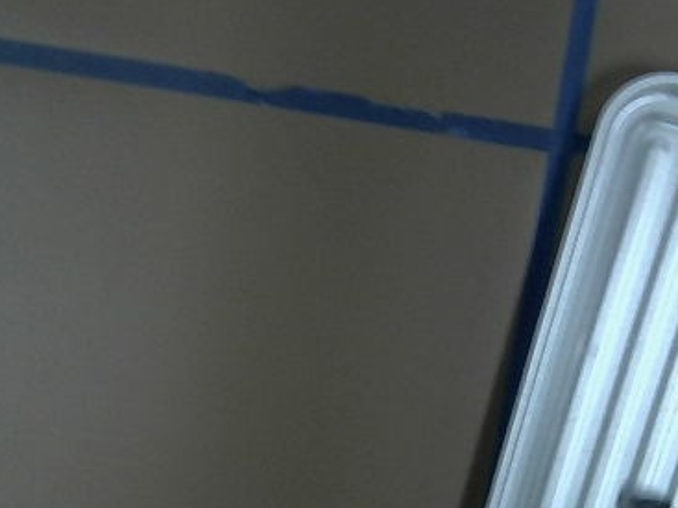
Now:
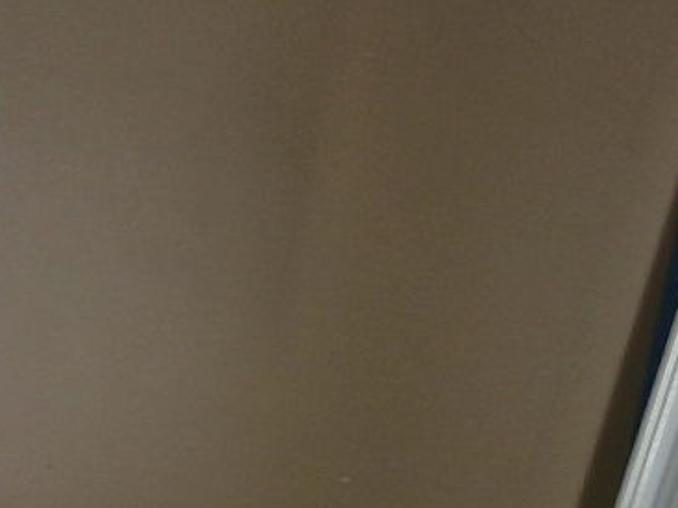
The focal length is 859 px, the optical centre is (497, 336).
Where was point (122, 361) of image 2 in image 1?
[88, 447]
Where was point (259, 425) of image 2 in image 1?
[201, 491]
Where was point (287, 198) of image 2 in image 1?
[219, 319]
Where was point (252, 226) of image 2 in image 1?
[191, 341]
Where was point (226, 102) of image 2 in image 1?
[168, 249]
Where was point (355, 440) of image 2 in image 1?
[278, 499]
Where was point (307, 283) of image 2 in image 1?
[237, 382]
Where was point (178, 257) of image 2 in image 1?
[132, 366]
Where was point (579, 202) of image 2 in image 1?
[444, 315]
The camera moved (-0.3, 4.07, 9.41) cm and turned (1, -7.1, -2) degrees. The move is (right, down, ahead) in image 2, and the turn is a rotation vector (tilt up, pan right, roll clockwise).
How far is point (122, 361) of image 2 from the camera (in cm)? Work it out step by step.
Match in image 1: (88, 447)
Lens distortion: small
Corrected for the turn = (88, 447) rotated by (-1, 7.1, 2) degrees = (208, 445)
Parallax in x = 208 - 122 = 86 px
Pixels from centre = 208 - 497 = -289 px
Depth = (focal length * move right - pixels from centre * move ahead) / parallax = (859 * (-0.3) - (-289) * 9.41) / 86 = (-257.7 - (-2719.49)) / 86 = 2461.79 / 86 = 28.6 cm
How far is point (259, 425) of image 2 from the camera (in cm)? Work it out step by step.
Match in image 1: (201, 491)
Lens distortion: small
Corrected for the turn = (201, 491) rotated by (-1, 7.1, 2) degrees = (310, 493)
Parallax in y = 493 - 425 = 68 px
Pixels from centre = 493 - 336 = 157 px
Depth = (focal length * move down - pixels from centre * move ahead) / parallax = (859 * 4.07 - 157 * 9.41) / 68 = (3496.13 - 1477.37) / 68 = 2018.76 / 68 = 29.7 cm
